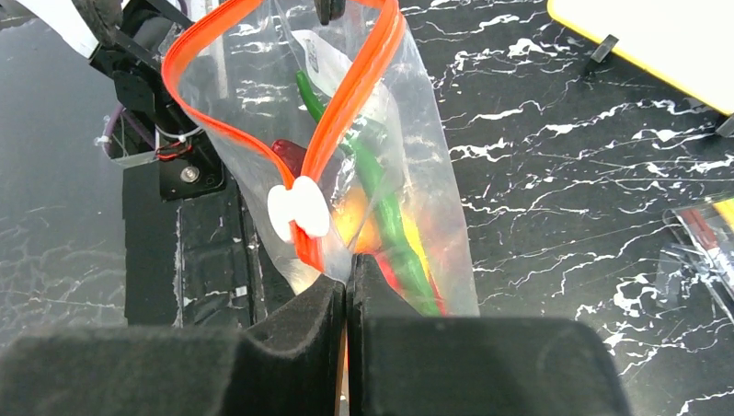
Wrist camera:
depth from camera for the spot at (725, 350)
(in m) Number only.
0.324
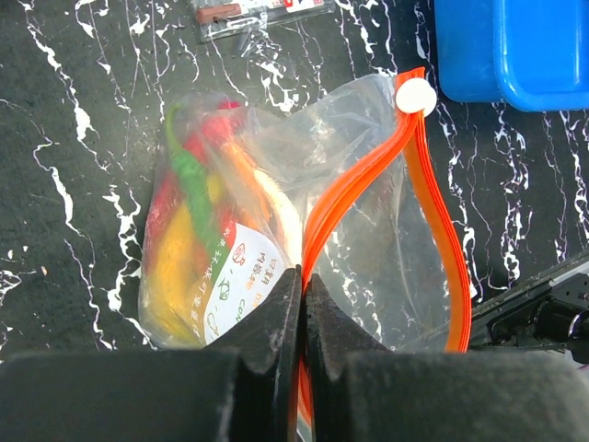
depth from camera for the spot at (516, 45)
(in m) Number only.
0.504
